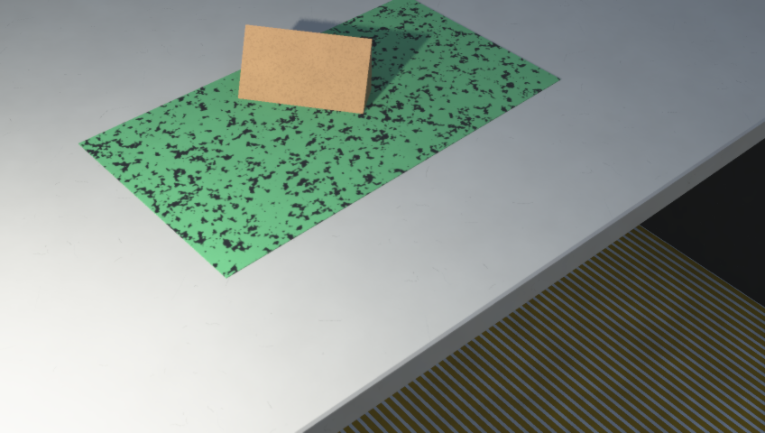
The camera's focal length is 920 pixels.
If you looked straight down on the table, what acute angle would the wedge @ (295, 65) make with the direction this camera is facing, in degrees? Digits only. 81
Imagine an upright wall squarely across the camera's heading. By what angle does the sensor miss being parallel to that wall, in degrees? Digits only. 43
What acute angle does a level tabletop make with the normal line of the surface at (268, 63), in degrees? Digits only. 36
